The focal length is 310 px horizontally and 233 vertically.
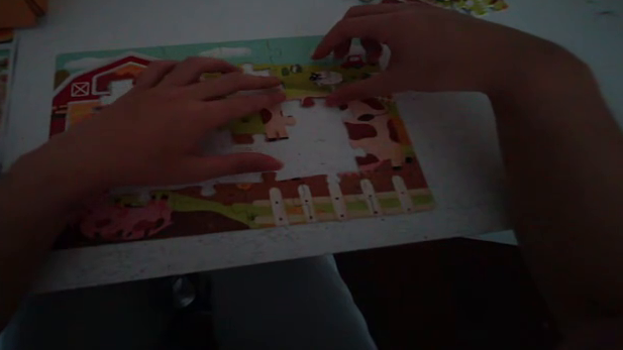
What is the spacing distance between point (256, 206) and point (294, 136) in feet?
0.28

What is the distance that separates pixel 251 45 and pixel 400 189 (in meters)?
0.22

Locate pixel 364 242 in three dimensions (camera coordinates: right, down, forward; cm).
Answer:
(3.8, 6.7, 27.7)

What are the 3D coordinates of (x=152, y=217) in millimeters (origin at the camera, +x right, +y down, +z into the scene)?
(-124, 45, 239)

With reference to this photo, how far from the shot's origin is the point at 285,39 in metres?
0.29

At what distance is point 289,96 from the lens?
0.916 feet

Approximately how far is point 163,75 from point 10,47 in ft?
0.60

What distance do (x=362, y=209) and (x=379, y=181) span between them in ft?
0.11

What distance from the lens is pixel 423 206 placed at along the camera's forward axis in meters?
0.29

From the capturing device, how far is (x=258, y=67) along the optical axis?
276 mm

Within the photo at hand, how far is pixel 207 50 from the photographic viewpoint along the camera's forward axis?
26.7 cm

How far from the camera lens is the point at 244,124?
264 millimetres

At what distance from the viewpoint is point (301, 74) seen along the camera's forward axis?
0.28 m

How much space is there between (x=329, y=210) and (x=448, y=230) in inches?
3.79

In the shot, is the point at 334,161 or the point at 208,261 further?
the point at 334,161

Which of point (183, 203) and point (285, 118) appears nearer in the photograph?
point (183, 203)

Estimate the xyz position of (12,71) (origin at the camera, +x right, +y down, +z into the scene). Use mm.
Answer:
(-274, -120, 220)

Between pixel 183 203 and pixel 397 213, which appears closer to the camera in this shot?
pixel 183 203

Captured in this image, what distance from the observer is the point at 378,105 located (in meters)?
0.29

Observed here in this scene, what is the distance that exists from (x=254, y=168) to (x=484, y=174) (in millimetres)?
199

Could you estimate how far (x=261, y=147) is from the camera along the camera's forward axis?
26.6 cm
